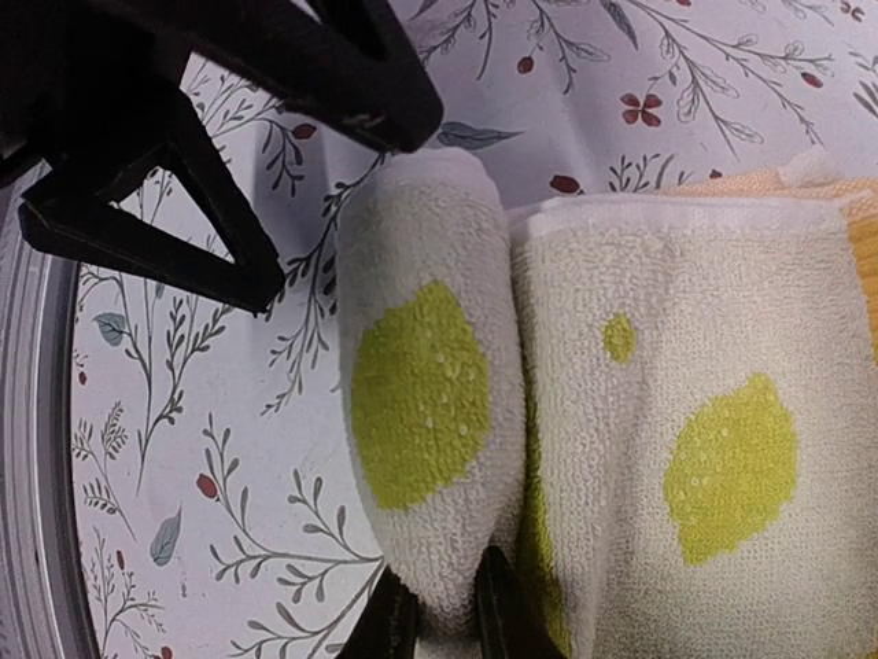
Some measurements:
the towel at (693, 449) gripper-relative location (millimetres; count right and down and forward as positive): [+52, -26, +5]
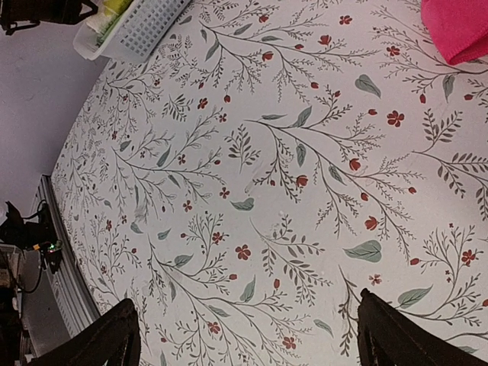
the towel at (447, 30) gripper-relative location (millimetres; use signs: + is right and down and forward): [+190, -145, +144]
